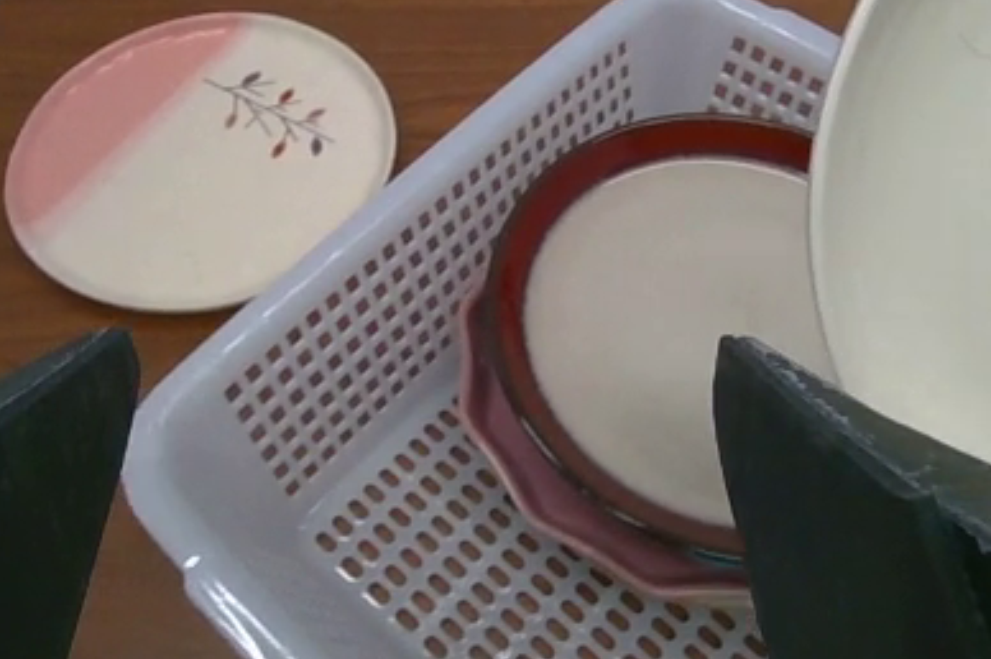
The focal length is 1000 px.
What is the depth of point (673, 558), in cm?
36.5
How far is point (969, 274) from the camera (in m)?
0.233
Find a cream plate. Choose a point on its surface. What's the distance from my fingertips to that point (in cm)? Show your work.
Where the fingertips would meet: at (421, 361), depth ≈ 14.8 cm
Cream plate: at (185, 164), depth ≈ 53.3 cm
Forward = object depth - fingertip depth = 53.3 - 14.8 = 38.5 cm
Right of the fingertips ≈ -14.8 cm
Down from the fingertips ≈ -4.2 cm
Total distance = sqrt(forward^2 + right^2 + down^2) = sqrt(38.5^2 + (-14.8)^2 + (-4.2)^2) = 41.5 cm
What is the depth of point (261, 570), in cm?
33.4
